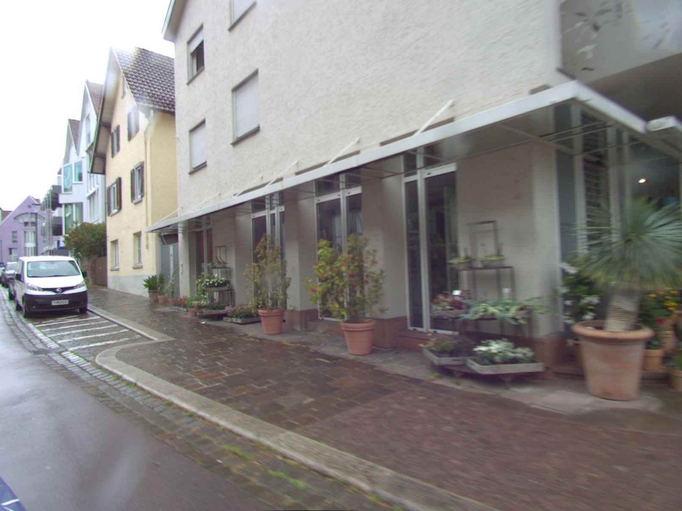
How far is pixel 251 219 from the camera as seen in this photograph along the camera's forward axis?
1062 cm

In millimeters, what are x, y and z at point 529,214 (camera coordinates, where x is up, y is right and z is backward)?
(447, 2101, -4919)

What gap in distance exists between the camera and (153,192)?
53.8 feet

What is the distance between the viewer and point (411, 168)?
6.72 metres

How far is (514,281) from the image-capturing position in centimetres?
507

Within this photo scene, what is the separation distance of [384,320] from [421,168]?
2.26 meters

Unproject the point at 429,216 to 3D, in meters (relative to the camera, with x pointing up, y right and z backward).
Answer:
(0.57, 1.34, -6.55)

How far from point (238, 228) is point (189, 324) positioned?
386 cm

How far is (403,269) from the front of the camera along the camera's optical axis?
22.3 feet

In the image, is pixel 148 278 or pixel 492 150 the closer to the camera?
pixel 492 150

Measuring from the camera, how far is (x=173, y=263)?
15116mm

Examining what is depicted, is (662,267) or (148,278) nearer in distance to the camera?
(662,267)

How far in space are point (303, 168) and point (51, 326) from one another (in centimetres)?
845

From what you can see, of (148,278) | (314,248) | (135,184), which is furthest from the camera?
(135,184)

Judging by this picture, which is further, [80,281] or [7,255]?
[7,255]

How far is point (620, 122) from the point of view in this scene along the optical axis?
444 cm

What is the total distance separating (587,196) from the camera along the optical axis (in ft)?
18.3

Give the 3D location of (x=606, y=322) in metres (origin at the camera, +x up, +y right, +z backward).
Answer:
(-0.66, 2.66, -4.47)

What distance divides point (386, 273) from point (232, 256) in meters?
5.13

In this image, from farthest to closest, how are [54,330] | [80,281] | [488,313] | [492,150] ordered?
[80,281] → [54,330] → [492,150] → [488,313]

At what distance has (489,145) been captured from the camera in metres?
5.28

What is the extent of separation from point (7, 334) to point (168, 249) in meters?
6.17

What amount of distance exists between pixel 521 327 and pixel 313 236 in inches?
180
